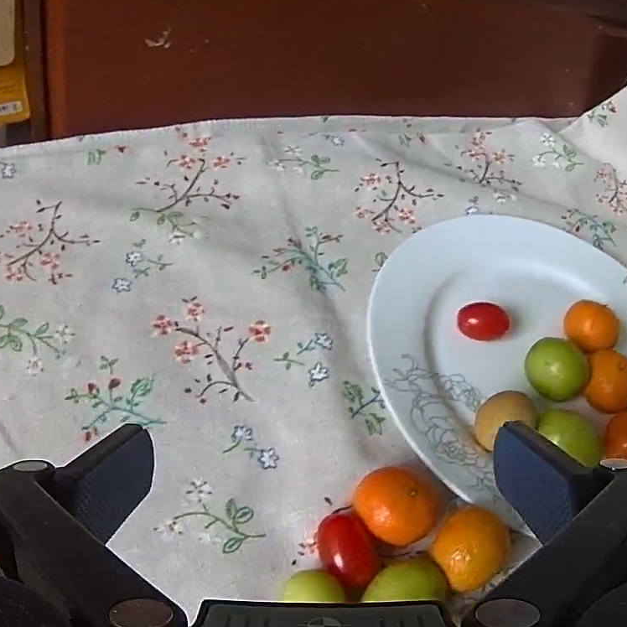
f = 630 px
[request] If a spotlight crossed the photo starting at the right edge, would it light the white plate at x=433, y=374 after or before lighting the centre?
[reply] before
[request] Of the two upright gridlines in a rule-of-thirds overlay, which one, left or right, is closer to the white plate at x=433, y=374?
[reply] right
